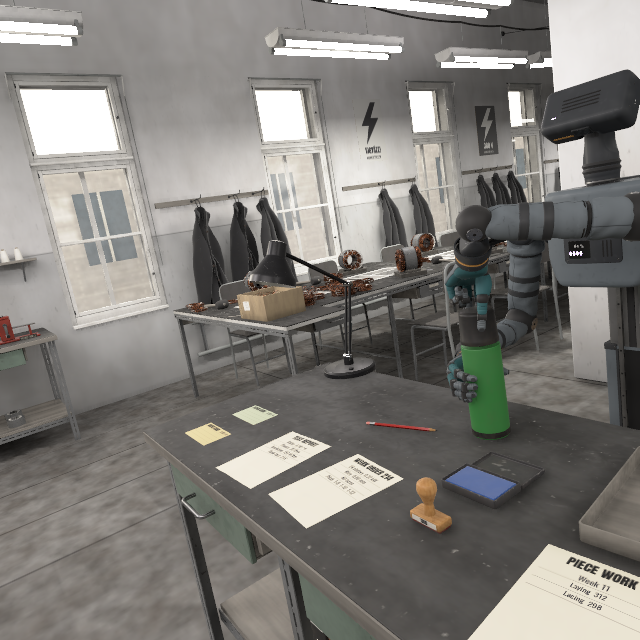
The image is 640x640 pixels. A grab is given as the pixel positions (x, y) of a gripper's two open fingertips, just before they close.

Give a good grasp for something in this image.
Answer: [[415, 504], [437, 489]]

